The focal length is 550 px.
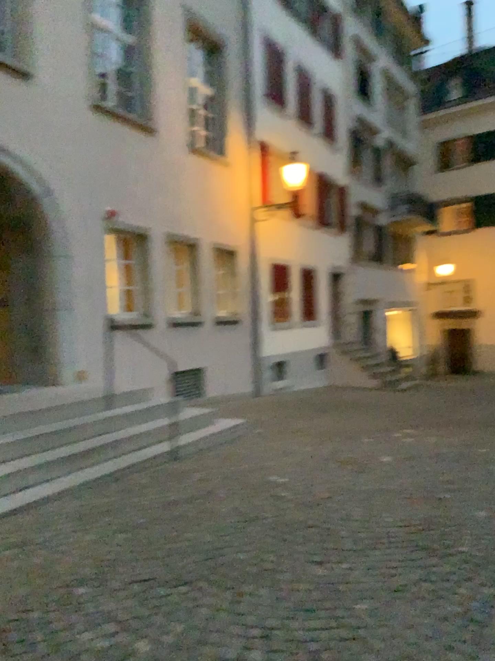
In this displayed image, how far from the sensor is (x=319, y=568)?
3.24 metres

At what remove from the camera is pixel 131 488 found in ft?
15.1

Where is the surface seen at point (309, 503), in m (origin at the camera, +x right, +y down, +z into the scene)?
(0.50, 1.44, 4.40)

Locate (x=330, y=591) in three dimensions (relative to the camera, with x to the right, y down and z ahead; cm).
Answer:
(45, 144, 296)

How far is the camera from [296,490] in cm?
472

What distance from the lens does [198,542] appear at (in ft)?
11.7

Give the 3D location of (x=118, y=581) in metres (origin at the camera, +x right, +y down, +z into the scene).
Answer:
(-0.69, 1.40, 2.99)

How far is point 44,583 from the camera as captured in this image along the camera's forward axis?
2.93 meters

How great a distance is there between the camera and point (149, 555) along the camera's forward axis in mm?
3338

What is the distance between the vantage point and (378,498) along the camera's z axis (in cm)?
452

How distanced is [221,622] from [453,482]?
3024 millimetres

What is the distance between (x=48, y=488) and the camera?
4395 mm

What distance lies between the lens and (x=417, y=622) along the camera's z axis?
2.67m

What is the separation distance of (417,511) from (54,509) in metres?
2.73
